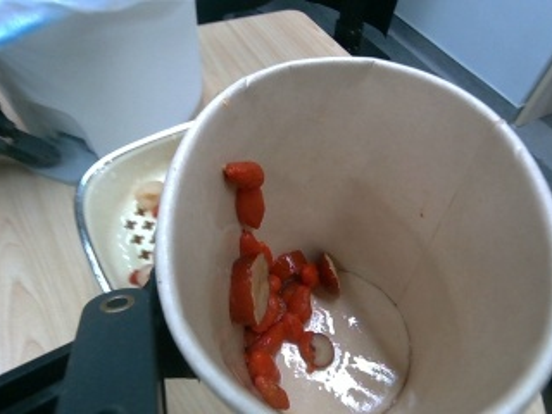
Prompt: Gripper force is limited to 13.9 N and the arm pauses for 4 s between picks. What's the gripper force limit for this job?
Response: 13.9 N

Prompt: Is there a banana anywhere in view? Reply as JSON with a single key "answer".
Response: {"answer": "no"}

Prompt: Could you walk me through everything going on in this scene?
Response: A large off-white tub, seen from above, holds a cluster of glossy red pieces, some with pale cut faces. Behind it on a light wooden surface are a cream basket with cross-shaped holes and a white container. Dark gripper parts show at the lower left.

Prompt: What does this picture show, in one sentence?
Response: It shows a look down into a pale round container with shiny red pieces gathered at one side of the bottom, on a light wooden surface.

Prompt: The point at x=421, y=173 to the spot at x=451, y=176, how far? I need it in millimetres. A rough figure will do. Return JSON.
Response: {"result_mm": 12}

